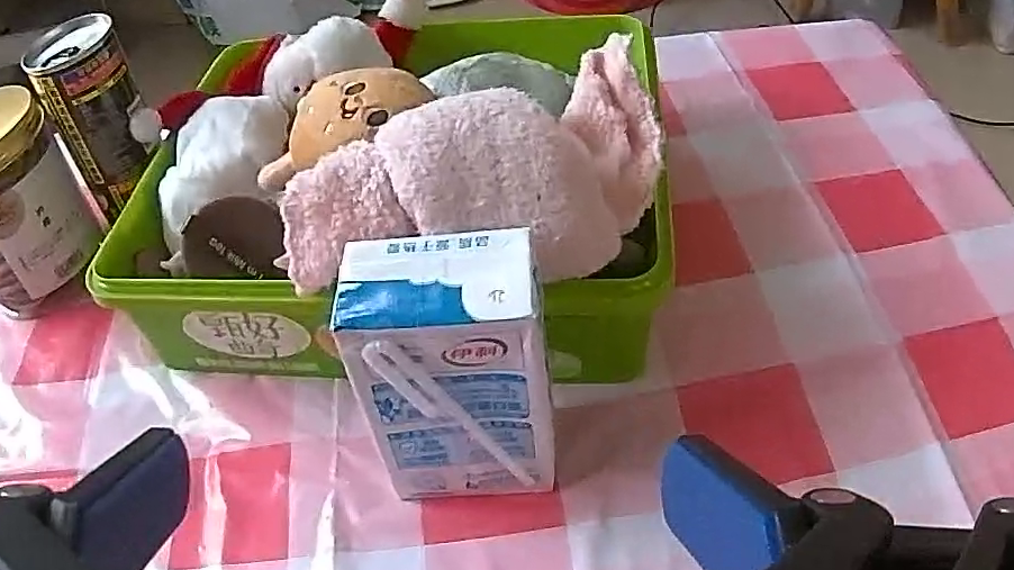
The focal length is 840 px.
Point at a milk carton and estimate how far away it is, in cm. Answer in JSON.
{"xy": [445, 363], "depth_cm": 25.7}
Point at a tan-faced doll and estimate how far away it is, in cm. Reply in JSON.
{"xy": [353, 108], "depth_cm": 32.7}
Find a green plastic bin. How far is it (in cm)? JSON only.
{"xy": [597, 334], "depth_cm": 31.4}
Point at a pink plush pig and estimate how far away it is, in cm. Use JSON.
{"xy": [474, 171], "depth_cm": 27.5}
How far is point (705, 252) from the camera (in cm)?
38.1
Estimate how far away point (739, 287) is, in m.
0.362
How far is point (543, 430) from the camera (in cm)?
28.1
